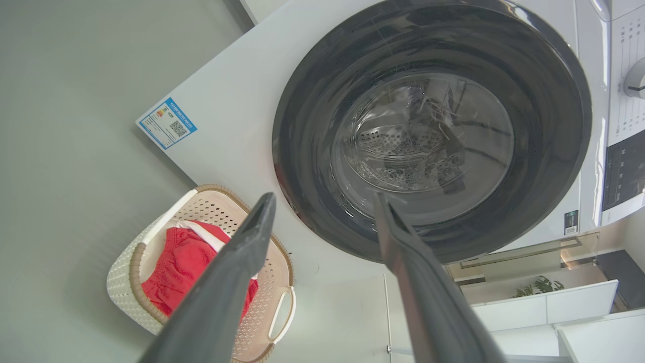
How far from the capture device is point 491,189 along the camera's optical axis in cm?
43.7

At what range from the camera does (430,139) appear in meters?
0.445

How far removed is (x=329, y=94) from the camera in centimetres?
37.3

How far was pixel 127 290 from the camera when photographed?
1.002 feet

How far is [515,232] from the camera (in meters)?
0.449

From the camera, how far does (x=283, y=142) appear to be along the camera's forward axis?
0.422 metres

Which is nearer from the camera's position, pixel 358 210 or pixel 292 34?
pixel 292 34

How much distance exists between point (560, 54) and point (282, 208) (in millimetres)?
495

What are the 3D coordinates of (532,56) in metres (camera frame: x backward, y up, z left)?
(-0.289, 0.167, -0.257)

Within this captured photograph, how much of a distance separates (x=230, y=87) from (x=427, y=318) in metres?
0.448

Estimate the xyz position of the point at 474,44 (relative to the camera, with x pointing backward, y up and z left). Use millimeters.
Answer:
(-299, 186, -189)

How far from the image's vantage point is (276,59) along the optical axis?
371 millimetres

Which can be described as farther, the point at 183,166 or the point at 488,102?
the point at 183,166

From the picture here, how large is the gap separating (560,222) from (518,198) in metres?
0.125

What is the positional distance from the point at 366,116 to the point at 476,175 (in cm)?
23.0

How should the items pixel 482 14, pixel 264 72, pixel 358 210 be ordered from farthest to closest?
pixel 358 210 > pixel 264 72 > pixel 482 14

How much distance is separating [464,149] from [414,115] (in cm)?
11.1

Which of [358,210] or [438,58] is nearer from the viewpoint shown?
[438,58]

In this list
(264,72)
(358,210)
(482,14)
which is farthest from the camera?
(358,210)

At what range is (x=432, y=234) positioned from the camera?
0.522 metres

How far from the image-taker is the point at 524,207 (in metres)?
0.421

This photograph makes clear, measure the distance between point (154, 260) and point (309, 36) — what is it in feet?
1.429

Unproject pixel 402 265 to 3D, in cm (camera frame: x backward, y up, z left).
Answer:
(-7.7, -2.3, -2.5)
